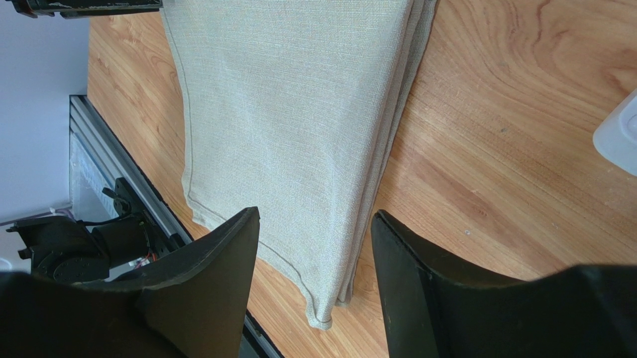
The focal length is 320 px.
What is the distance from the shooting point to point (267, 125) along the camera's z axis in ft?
0.941

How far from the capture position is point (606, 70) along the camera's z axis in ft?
0.474

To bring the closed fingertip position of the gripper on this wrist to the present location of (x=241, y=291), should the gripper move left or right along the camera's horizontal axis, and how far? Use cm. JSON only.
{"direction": "left", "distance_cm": 2.6}

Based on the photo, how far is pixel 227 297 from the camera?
0.100 m

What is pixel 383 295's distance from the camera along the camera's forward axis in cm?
12.2

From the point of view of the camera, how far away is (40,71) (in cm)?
52.5

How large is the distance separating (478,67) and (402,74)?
0.044 metres

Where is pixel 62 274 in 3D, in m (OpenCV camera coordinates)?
(-0.293, 0.112, 0.369)

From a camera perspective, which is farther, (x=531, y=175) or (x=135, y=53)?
(x=135, y=53)

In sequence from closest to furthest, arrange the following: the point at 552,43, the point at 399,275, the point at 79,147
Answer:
the point at 399,275 < the point at 552,43 < the point at 79,147

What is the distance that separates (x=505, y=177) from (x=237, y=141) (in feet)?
0.766

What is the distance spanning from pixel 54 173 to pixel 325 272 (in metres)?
0.689

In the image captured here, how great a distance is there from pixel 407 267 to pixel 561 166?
12.8 cm

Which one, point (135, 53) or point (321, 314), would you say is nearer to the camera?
point (321, 314)

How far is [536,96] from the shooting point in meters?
0.163

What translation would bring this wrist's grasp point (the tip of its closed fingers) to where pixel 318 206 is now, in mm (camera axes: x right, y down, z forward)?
(4, 7, 121)

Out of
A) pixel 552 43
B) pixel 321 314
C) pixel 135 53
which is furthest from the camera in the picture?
pixel 135 53

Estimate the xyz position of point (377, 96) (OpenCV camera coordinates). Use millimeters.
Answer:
(42, -55, 216)

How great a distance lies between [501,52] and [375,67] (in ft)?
0.241

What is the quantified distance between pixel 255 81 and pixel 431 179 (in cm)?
17.3

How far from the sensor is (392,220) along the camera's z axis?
125 mm

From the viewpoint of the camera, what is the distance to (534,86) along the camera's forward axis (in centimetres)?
16.2

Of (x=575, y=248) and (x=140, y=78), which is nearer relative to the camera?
(x=575, y=248)

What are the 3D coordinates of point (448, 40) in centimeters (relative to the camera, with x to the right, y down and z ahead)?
(7.7, -7.9, 18.2)

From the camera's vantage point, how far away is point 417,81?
19.8cm

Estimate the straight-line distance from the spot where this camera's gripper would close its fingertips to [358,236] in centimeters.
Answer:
10.7

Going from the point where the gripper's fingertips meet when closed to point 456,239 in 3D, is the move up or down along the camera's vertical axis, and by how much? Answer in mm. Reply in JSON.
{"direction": "down", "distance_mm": 22}
